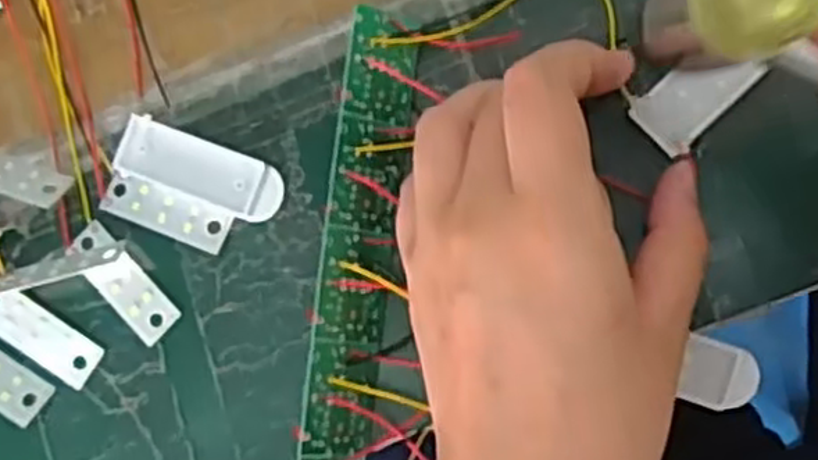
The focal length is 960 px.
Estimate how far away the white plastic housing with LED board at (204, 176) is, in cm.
32.5
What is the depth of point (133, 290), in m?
0.324
